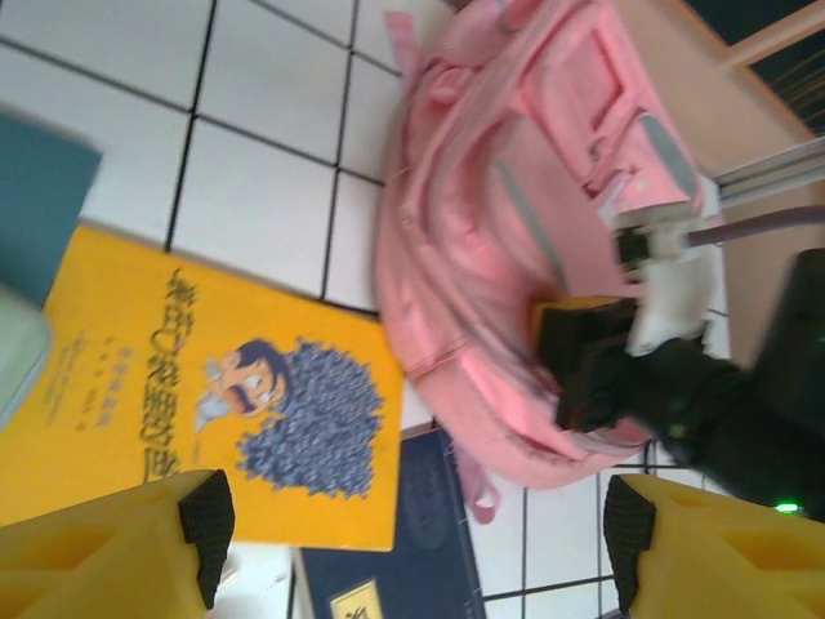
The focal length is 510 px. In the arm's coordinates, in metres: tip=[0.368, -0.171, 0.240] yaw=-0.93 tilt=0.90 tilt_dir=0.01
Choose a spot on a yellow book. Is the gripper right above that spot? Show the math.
Yellow book: at (187, 366)
Where the gripper would land: (166, 452)
Gap right in the image: about 0.006 m
Gap up in the image: about 0.044 m
Image right, in the arm's axes = (cos(yaw), sin(yaw)) = (cos(-0.93), sin(-0.93)) = (0.598, -0.802)
Image up, in the arm's axes = (-sin(yaw), cos(yaw)) = (0.802, 0.598)
Move = gap right * image right + gap up * image up = 0.006 * (0.598, -0.802) + 0.044 * (0.802, 0.598) = (0.039, 0.021) m
New position = tip + move = (0.368, -0.171) + (0.039, 0.021) = (0.407, -0.150) m
Distance to move = sqrt(0.039^2 + 0.021^2) = 0.044 m
Lined up (within 0.02 m)? 0.044 >= 0.02, so no
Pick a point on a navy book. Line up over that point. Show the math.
Navy book: at (428, 577)
Where the gripper would land: (166, 452)
Gap right in the image: about 0.173 m
Gap up in the image: about -0.086 m
Image right, in the arm's axes = (cos(yaw), sin(yaw)) = (cos(-0.93), sin(-0.93)) = (0.598, -0.802)
Image up, in the arm's axes = (-sin(yaw), cos(yaw)) = (0.802, 0.598)
Move = gap right * image right + gap up * image up = 0.173 * (0.598, -0.802) + (-0.086) * (0.802, 0.598) = (0.034, -0.190) m
New position = tip + move = (0.368, -0.171) + (0.034, -0.190) = (0.402, -0.361) m
Distance to move = sqrt(0.034^2 + (-0.190)^2) = 0.193 m
Already lined up (within 0.02 m)? 0.193 >= 0.02, so no
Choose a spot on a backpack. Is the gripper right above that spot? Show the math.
Backpack: at (536, 134)
Where the gripper would land: (166, 452)
Gap right in the image: about 0.227 m
Gap up in the image: about 0.232 m
Image right, in the arm's axes = (cos(yaw), sin(yaw)) = (cos(-0.93), sin(-0.93)) = (0.598, -0.802)
Image up, in the arm's axes = (-sin(yaw), cos(yaw)) = (0.802, 0.598)
Move = gap right * image right + gap up * image up = 0.227 * (0.598, -0.802) + 0.232 * (0.802, 0.598) = (0.322, -0.043) m
New position = tip + move = (0.368, -0.171) + (0.322, -0.043) = (0.690, -0.214) m
Distance to move = sqrt(0.322^2 + (-0.043)^2) = 0.325 m
Lined up (within 0.02 m)? 0.325 >= 0.02, so no
